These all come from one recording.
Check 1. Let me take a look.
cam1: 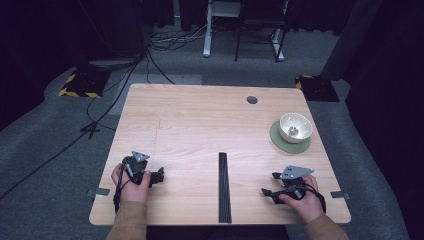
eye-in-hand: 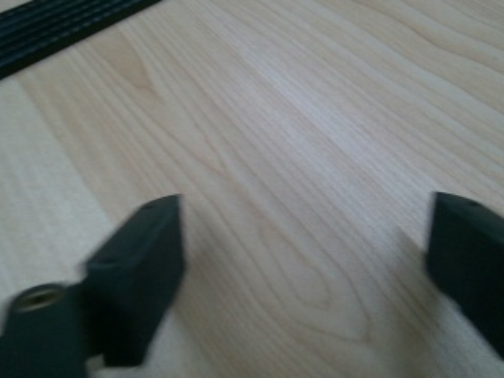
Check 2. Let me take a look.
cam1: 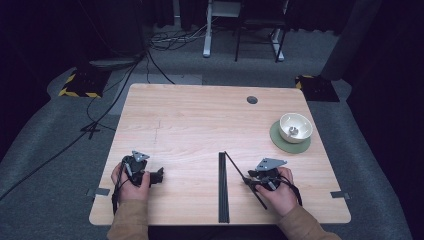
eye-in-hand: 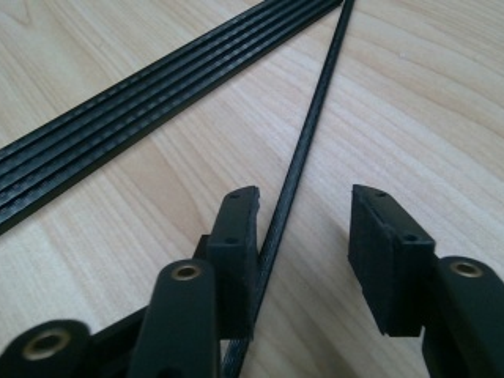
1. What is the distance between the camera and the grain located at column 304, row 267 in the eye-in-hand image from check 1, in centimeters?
Roughly 10.2 cm from the viewpoint.
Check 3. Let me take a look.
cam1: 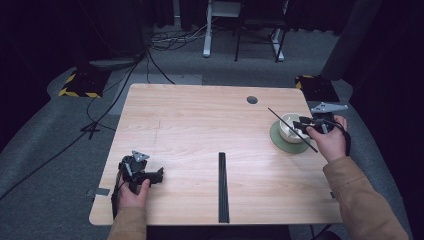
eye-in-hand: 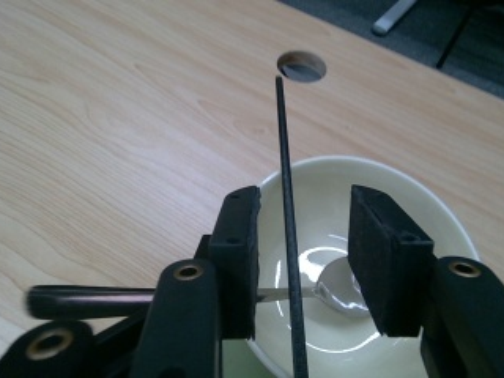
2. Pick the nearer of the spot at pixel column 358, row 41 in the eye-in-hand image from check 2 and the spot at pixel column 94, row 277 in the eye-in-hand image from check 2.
The nearer one is the spot at pixel column 94, row 277 in the eye-in-hand image from check 2.
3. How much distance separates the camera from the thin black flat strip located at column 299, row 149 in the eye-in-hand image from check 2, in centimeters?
12.5 cm or so.
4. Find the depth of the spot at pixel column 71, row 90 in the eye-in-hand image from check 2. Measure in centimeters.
Estimated at 14.7 cm.
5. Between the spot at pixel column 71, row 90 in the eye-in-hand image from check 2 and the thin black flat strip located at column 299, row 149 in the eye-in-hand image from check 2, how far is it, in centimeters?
Looks like 9.9 cm.
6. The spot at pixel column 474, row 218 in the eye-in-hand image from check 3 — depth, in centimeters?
About 25.0 cm from the camera.
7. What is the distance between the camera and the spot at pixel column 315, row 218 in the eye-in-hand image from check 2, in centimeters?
11.4 cm or so.
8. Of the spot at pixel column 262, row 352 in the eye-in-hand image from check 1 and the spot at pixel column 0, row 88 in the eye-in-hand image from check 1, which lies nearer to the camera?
The spot at pixel column 262, row 352 in the eye-in-hand image from check 1 is nearer.
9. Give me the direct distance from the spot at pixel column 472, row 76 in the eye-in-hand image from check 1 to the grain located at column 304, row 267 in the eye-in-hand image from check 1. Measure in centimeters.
Looks like 10.4 cm.
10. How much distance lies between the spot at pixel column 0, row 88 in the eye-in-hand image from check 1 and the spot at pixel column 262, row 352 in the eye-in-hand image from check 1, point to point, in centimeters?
I get 14.4 cm.
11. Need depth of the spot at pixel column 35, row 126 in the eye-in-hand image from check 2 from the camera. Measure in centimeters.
The depth is 14.0 cm.
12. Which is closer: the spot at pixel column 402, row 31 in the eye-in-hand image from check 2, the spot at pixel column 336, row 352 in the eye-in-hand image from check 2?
The spot at pixel column 336, row 352 in the eye-in-hand image from check 2 is closer to the camera.
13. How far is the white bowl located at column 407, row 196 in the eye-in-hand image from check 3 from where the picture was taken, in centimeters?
The white bowl located at column 407, row 196 in the eye-in-hand image from check 3 sits about 18.2 cm away.
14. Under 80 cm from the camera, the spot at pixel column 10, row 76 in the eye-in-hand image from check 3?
Yep
